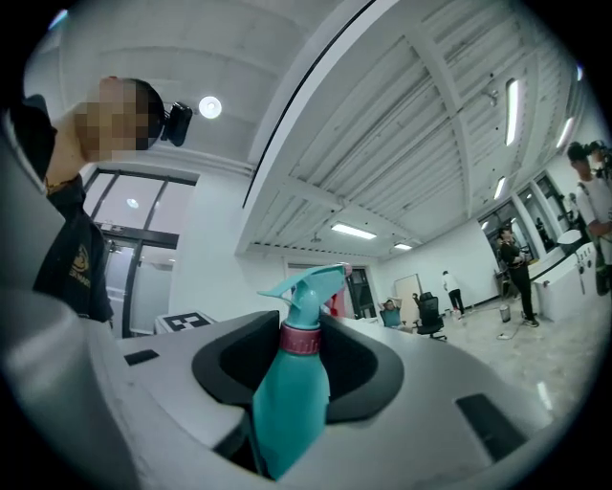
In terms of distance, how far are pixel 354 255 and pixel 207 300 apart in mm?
4265

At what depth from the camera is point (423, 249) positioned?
12.533 feet

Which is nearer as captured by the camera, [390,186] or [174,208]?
[390,186]

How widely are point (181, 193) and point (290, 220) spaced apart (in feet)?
9.363

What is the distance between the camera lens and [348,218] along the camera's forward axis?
8.231ft

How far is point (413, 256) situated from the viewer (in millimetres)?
4039

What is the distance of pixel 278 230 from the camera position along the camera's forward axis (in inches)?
110.09

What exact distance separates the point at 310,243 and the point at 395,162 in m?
2.417

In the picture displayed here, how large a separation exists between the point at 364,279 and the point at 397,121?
4.684 metres

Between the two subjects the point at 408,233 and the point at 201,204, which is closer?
the point at 201,204

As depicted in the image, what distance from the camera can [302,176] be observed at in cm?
175.8

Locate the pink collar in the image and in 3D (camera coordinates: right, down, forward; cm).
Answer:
(301, 341), at (-0.1, 6.5, 8.5)

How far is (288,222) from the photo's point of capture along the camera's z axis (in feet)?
8.544

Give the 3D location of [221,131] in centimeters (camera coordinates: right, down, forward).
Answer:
(-168.3, -229.6, 229.9)

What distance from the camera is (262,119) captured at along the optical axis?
219.5 centimetres

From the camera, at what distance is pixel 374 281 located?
181.24 inches

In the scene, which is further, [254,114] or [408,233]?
[408,233]

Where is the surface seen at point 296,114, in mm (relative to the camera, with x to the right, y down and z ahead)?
(-47, -964, 870)
